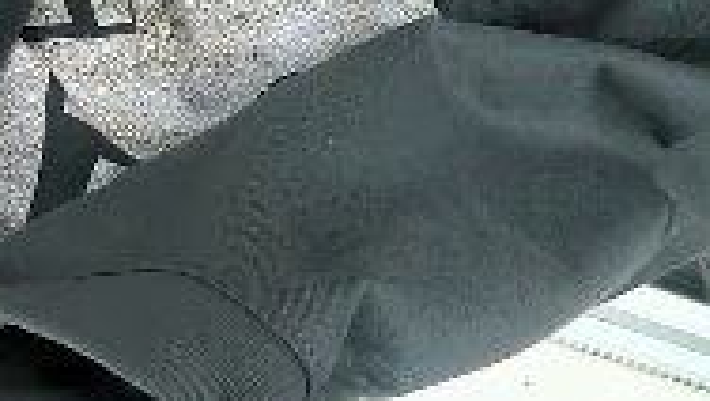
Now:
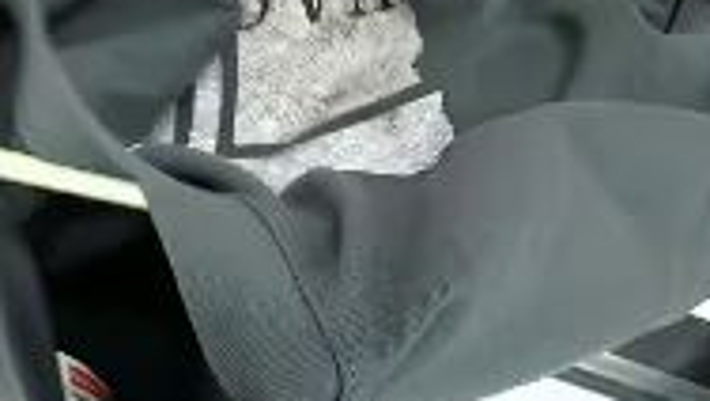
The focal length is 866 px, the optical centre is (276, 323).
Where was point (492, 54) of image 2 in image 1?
out of view
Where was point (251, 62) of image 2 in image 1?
out of view
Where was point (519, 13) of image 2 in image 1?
out of view
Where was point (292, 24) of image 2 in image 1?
out of view
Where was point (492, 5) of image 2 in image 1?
out of view
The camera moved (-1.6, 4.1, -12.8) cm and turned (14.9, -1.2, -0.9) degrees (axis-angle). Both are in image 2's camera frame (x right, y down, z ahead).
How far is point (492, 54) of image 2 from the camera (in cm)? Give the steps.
In image 1: out of view, so can't triangulate
Depth by eye ≈ 44.2 cm
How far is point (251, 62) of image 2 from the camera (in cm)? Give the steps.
In image 1: out of view, so can't triangulate
Depth by eye ≈ 45.4 cm
